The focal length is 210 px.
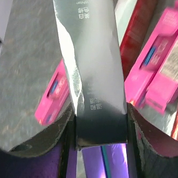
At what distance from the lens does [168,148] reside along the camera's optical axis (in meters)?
0.070

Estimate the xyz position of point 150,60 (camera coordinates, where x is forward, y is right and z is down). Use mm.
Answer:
(311, 94, -44)

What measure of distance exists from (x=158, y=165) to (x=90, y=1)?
0.334 ft

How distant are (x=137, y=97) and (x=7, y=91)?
469 mm

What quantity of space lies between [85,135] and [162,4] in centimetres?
30.4

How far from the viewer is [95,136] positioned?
12.6cm

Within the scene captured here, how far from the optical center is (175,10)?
0.290 m

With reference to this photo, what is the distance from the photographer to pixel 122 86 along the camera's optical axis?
4.94 inches

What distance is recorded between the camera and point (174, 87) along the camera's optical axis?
0.277 meters

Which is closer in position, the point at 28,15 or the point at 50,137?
the point at 50,137

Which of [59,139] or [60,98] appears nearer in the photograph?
[59,139]

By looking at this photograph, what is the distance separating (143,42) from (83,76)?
259 millimetres

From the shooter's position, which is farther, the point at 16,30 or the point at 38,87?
the point at 16,30

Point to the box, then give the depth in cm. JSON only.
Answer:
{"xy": [86, 46], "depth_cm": 12.4}

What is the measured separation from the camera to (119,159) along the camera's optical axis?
0.983 ft

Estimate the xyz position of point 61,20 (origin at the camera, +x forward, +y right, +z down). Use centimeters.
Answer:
(12.4, -1.7, -4.1)

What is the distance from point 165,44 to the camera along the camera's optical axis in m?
0.302

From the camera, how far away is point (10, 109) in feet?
2.042
